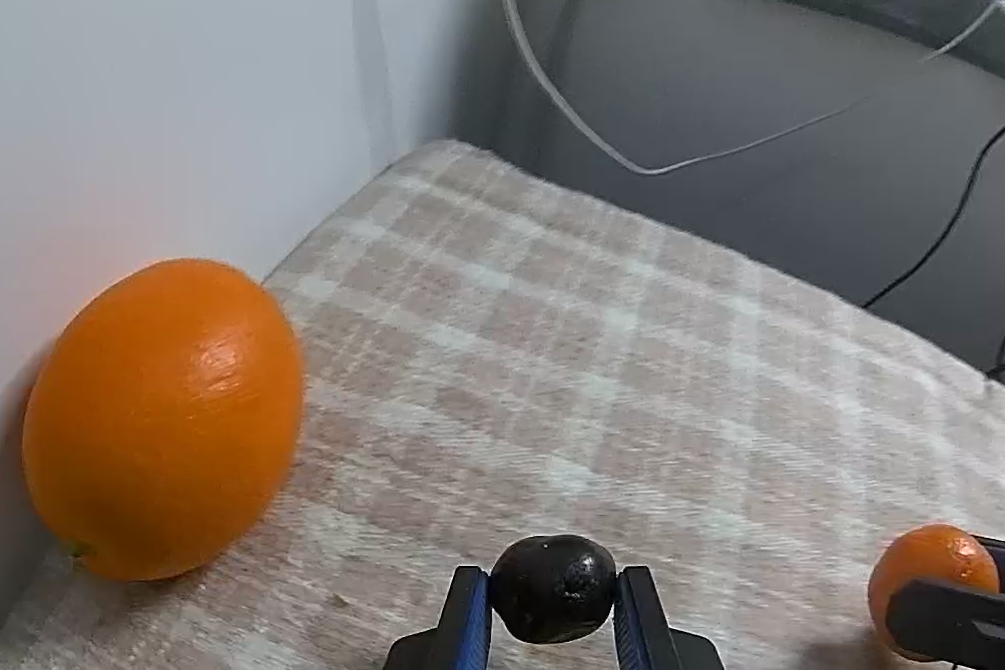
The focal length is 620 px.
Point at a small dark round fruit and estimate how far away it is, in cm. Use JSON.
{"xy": [554, 587], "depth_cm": 11.0}
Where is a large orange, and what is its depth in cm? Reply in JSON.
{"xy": [163, 419], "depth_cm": 9.8}
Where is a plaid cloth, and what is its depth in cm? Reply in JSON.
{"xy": [665, 384], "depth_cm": 20.4}
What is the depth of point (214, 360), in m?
0.108
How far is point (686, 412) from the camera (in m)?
0.198
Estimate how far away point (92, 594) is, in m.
0.112
